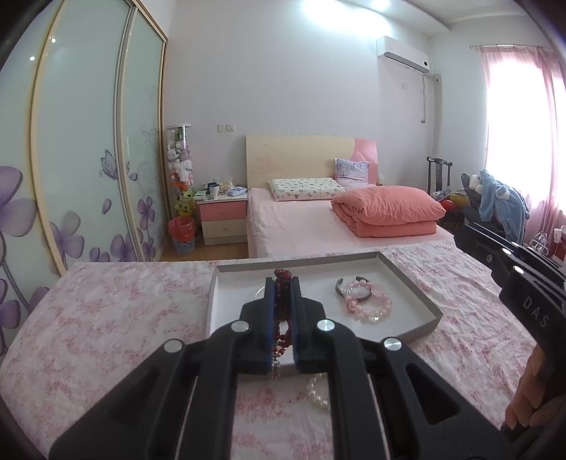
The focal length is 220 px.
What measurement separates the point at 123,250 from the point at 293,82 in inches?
85.80

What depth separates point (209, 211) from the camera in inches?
75.03

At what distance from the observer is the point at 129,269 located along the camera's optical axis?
0.390 meters

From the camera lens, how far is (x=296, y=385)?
19.9 centimetres

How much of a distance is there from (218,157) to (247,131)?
1.322 feet

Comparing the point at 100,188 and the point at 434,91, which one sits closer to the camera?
the point at 100,188

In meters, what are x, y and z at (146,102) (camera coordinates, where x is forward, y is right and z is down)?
(1.370, -1.185, -1.117)

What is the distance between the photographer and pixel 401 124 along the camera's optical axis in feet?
7.427

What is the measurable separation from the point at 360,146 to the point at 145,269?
240.3 centimetres

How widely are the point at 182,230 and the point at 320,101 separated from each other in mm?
1914

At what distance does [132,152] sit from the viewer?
50.15 inches

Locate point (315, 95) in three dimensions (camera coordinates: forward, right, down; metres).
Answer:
(1.981, 0.348, -1.445)

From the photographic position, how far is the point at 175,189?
196.4 centimetres

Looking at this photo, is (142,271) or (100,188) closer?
(142,271)

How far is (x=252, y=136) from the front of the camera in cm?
199.5

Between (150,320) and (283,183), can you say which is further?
(283,183)

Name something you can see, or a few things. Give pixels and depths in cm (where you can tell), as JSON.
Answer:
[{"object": "grey tray", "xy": [430, 317]}, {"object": "floral cloth", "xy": [117, 318], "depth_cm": 25.8}, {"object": "red bead string", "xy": [282, 315]}, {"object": "pink bracelet", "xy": [368, 303]}]

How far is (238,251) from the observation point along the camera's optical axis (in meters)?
1.944
